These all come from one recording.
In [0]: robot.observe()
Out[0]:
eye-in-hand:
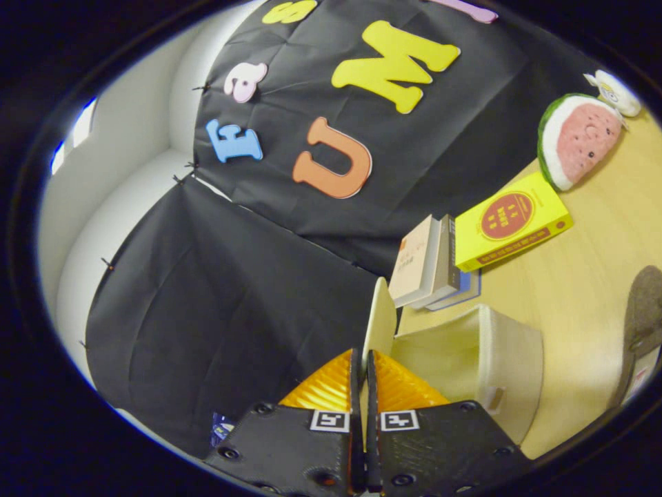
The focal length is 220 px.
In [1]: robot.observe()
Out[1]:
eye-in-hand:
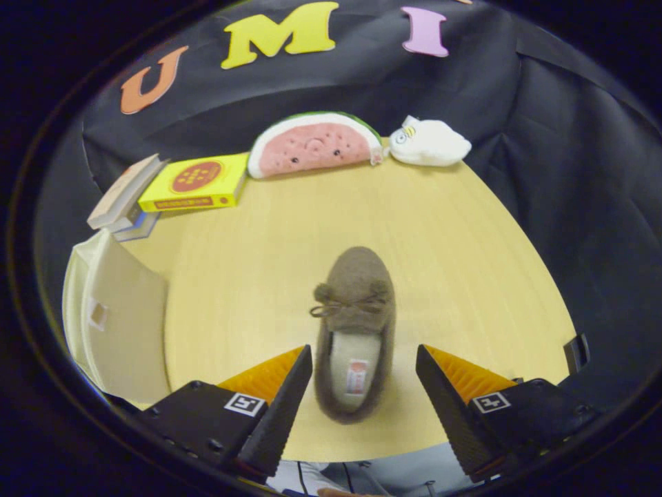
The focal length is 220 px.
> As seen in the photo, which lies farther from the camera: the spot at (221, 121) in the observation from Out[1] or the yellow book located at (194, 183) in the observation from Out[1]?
the spot at (221, 121) in the observation from Out[1]
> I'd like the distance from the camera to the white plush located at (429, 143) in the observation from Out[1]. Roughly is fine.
0.41 metres
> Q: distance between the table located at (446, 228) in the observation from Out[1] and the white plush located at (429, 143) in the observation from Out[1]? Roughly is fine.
0.23 metres
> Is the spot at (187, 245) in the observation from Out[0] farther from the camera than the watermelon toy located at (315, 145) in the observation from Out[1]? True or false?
true
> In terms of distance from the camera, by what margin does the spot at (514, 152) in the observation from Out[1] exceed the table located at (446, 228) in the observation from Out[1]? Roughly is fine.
0.24 metres
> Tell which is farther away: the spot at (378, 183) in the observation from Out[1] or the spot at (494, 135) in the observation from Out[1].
the spot at (494, 135) in the observation from Out[1]
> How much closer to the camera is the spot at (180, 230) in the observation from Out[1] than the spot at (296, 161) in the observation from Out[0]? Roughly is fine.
0.51 metres
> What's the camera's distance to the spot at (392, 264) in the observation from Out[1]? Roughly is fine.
0.32 metres
